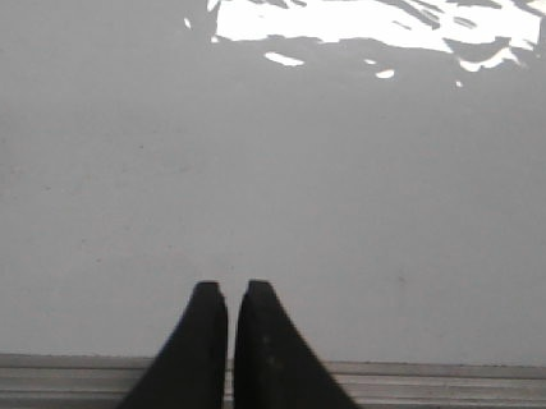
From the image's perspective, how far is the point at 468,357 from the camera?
6.58 inches

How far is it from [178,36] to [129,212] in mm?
49

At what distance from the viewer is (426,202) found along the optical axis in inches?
6.73

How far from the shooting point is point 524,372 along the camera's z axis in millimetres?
169

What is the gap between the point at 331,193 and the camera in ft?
0.549

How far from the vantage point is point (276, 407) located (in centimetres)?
7.7

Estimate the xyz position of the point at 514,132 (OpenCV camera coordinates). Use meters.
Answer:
(0.066, -0.020, 0.177)

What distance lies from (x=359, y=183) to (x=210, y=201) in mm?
40

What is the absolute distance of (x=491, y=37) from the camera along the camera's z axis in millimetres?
180

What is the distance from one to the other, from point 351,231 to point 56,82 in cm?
8.6

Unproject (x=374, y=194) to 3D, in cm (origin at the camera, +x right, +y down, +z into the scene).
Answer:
(2.7, -0.3, 16.9)

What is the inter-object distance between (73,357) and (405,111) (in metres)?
0.106

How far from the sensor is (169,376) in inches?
3.22

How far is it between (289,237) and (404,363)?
0.138ft

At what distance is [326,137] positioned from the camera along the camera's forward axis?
169mm

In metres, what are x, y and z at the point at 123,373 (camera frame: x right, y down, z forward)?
(-0.035, 0.040, 0.151)

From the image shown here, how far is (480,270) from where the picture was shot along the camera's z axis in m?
0.171

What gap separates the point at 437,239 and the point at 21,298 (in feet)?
0.349
